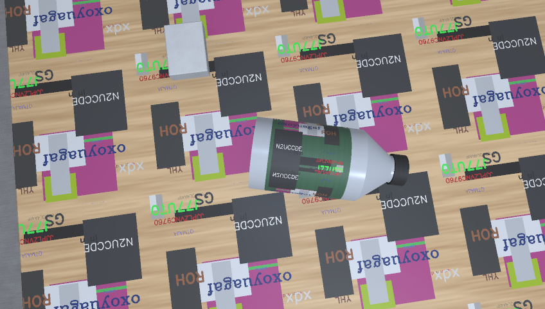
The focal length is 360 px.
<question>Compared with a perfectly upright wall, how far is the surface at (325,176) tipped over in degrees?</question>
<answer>60</answer>
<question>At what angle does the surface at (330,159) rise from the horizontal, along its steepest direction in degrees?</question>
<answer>3</answer>
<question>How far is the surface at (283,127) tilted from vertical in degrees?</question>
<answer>47</answer>
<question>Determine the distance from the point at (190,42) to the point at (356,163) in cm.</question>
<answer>21.2</answer>
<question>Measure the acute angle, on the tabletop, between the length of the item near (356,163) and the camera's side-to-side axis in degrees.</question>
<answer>7</answer>
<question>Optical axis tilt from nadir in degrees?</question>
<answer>7</answer>
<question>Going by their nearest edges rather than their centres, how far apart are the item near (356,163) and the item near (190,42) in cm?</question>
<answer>7.6</answer>
